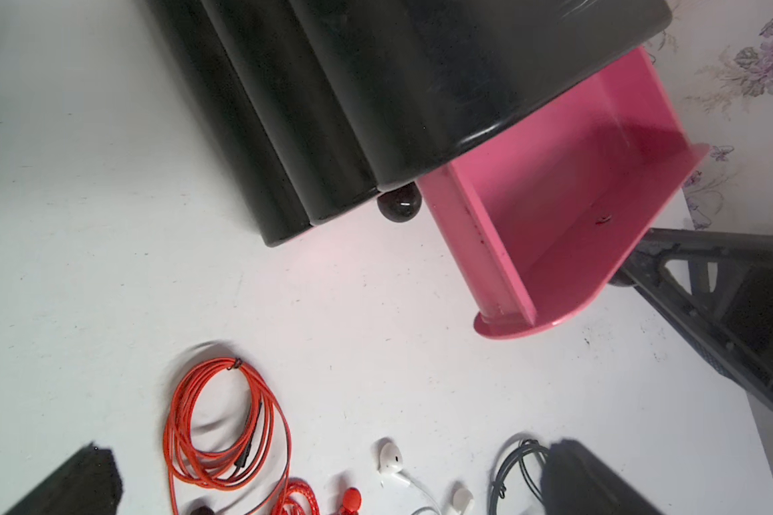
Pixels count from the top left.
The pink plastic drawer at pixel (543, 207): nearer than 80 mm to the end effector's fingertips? no
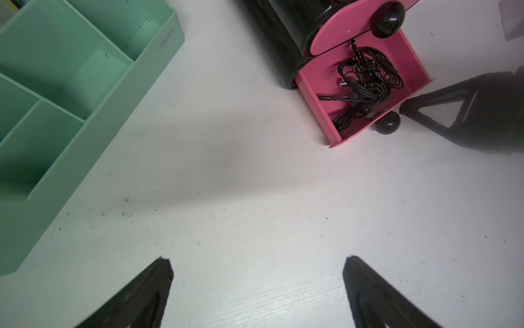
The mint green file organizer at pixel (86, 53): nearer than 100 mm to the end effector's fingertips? no
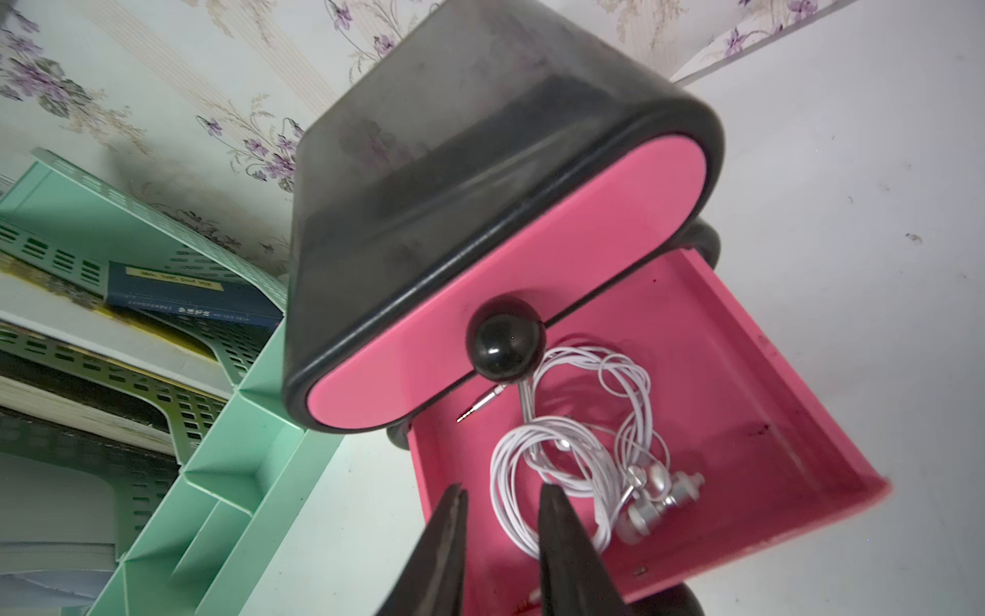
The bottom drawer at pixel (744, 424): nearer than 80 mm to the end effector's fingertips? no
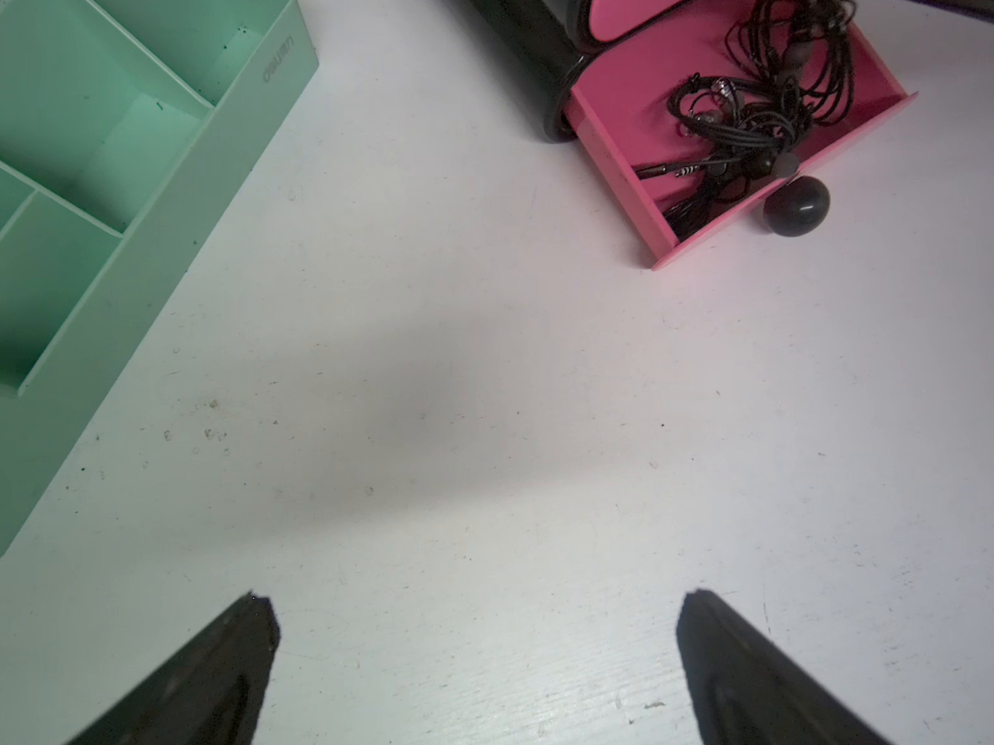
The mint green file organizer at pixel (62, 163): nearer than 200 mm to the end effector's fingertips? no
